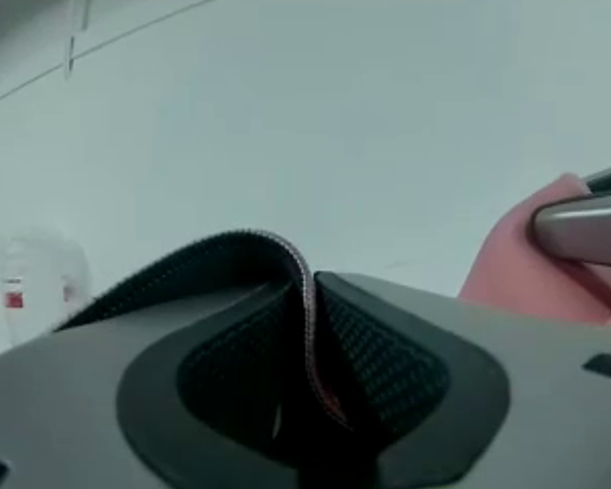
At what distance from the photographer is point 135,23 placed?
0.958 metres

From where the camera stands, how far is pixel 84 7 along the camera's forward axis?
998mm

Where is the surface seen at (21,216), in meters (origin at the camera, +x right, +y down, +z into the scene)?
(-1.339, -0.015, 1.181)

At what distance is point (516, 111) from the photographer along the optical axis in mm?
770

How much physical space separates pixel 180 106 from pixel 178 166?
0.710 feet

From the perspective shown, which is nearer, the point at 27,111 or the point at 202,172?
the point at 202,172

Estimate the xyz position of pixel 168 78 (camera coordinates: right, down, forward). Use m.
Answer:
(-0.523, -0.584, 0.958)

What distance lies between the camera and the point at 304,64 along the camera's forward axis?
86.3 centimetres

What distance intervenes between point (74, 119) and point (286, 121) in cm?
97.2

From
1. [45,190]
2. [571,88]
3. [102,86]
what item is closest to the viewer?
[571,88]

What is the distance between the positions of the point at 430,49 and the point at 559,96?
17.71 inches

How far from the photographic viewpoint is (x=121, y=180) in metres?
1.041

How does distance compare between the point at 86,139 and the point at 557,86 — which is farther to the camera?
the point at 86,139

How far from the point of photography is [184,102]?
37.67 inches

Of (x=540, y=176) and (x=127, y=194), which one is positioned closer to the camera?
(x=540, y=176)

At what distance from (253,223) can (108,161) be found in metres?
0.647

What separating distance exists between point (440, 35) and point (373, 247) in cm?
70.3

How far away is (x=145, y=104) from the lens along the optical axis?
0.988 meters

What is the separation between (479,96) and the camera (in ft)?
2.576

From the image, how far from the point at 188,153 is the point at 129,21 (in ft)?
2.362

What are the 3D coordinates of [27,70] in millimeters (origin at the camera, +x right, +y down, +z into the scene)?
(-1513, -783, 1105)

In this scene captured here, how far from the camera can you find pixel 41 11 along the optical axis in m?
1.058

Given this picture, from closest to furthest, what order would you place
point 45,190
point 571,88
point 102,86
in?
point 571,88, point 102,86, point 45,190
